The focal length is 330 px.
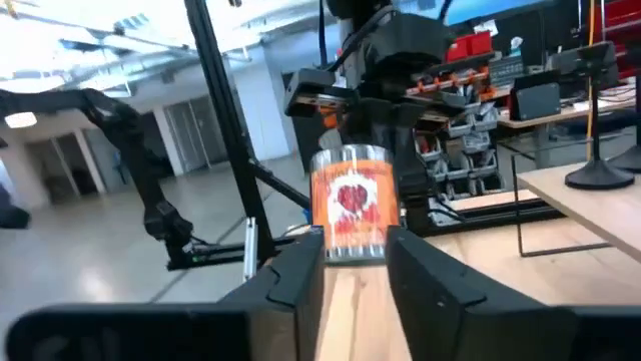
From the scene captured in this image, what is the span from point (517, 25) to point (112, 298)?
5666mm

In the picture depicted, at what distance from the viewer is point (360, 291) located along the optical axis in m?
0.57

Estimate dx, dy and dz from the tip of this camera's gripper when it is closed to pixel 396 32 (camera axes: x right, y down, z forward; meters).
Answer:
(0.050, -0.143, 0.157)

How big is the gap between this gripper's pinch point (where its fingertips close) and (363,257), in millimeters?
129

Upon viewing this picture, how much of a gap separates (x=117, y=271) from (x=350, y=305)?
3.74 meters

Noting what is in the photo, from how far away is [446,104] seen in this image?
32.1 centimetres

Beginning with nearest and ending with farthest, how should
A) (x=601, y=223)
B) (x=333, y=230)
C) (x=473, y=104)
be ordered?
(x=333, y=230) → (x=601, y=223) → (x=473, y=104)

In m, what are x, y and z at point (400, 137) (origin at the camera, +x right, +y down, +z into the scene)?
(0.072, -0.042, 0.302)

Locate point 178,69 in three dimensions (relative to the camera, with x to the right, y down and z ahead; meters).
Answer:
(-2.213, -1.749, 4.964)

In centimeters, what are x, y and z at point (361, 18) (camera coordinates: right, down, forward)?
(3.7, -15.9, 31.2)

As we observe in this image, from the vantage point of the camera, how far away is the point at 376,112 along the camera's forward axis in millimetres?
293

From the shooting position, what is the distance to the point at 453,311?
0.06 metres

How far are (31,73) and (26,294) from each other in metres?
2.94

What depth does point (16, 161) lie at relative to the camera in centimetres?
465.5

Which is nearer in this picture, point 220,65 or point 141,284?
point 220,65

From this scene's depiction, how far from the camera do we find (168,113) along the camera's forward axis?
510.5 cm

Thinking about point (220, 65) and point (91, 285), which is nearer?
point (220, 65)

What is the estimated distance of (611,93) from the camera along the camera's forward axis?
229.4 cm

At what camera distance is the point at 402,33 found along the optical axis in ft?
0.86

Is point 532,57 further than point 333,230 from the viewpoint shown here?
Yes

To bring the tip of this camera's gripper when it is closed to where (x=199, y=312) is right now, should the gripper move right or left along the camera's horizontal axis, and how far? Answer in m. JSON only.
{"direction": "left", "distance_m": 0.024}

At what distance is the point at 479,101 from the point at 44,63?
17.872 feet

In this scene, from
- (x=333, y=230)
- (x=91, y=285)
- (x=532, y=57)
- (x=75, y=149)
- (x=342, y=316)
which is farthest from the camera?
(x=75, y=149)

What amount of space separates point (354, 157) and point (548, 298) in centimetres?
39.0

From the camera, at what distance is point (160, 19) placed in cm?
451.8

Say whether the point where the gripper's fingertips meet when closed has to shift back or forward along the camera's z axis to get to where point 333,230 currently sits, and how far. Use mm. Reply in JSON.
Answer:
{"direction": "forward", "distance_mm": 132}

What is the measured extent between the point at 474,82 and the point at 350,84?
2.28m
